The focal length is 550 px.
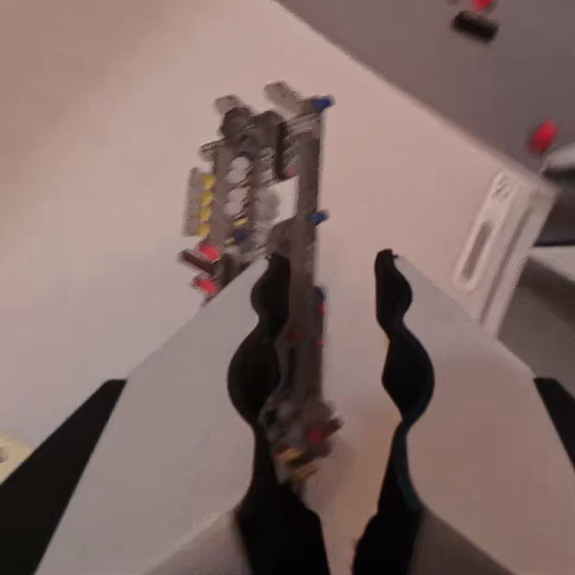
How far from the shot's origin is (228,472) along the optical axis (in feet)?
0.252

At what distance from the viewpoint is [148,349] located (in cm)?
15.1

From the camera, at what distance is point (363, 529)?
0.155 metres

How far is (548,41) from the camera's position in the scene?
21.9 centimetres

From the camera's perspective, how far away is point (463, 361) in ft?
0.313
